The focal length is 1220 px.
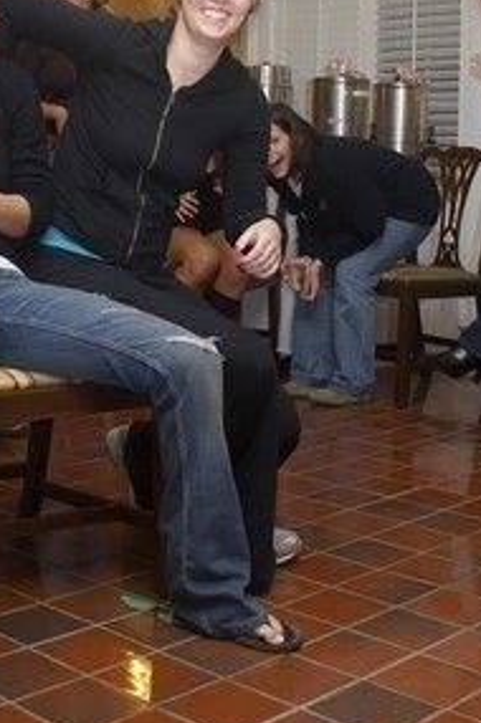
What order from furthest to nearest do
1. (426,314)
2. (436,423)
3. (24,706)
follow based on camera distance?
(426,314) → (436,423) → (24,706)

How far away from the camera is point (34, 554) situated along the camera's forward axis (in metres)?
2.55

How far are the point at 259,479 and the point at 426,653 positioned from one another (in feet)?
1.34

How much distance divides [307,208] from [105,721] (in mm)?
2664

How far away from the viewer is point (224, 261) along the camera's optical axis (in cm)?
400

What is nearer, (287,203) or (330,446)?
(330,446)

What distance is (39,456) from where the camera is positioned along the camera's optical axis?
2.66 metres

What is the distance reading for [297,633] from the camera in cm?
214

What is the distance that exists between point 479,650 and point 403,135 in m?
3.05

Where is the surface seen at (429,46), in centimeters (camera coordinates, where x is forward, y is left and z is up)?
(518, -81, 135)

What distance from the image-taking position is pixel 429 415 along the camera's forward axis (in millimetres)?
4038

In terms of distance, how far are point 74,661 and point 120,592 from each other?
33 centimetres

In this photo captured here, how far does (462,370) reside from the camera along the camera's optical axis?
3854 mm

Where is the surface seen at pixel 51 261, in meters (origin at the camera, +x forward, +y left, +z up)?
(2.25, 0.35, 0.19)

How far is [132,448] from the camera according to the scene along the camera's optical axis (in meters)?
2.63

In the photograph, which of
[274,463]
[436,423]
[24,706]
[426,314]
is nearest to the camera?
[24,706]

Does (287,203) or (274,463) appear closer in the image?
(274,463)

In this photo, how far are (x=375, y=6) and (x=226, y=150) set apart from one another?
3.29 metres

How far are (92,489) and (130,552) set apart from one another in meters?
0.54

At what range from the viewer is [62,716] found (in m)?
1.83

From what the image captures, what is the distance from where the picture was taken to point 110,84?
89.0 inches

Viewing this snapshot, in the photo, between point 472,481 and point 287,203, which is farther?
point 287,203

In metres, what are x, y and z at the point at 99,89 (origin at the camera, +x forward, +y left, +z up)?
(2.28, 0.27, 0.52)
